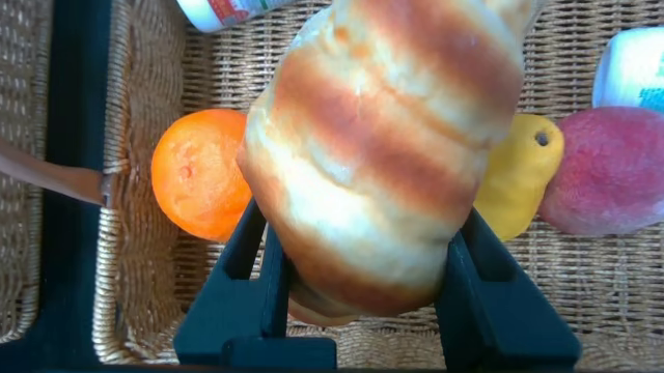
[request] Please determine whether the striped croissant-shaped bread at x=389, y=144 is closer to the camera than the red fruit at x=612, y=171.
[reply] yes
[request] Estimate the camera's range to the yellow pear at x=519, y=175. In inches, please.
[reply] about 5.7 in
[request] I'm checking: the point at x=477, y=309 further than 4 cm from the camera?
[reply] yes
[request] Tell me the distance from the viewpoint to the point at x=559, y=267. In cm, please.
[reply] about 21.3 cm
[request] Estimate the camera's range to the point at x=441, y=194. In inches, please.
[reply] about 2.9 in
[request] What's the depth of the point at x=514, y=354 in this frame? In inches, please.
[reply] about 2.4 in
